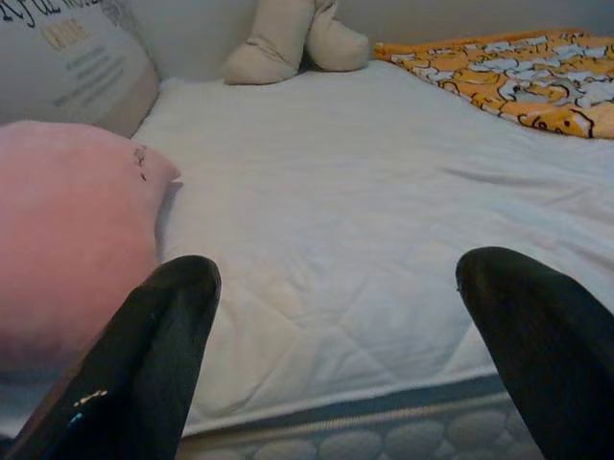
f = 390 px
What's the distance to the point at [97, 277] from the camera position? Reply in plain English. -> I'd say 31.9 cm.
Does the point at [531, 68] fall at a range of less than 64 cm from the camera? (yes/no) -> no
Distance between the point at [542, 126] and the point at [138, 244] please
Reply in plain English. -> Straight line: 70.8 cm.
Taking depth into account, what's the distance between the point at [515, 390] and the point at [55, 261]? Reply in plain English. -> Looks like 33.5 cm.
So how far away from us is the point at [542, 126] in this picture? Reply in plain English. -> Roughly 70.9 cm from the viewpoint.
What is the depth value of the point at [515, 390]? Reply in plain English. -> Roughly 8.1 cm.
